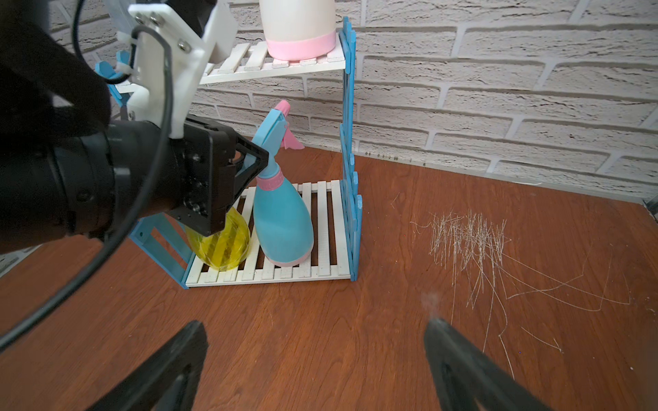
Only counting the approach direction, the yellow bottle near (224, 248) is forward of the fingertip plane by 239mm.
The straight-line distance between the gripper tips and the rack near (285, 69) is 267mm.
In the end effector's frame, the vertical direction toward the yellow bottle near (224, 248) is down.
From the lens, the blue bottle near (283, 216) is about 302mm away.
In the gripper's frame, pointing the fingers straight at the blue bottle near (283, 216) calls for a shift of 47mm to the left and 64mm down.
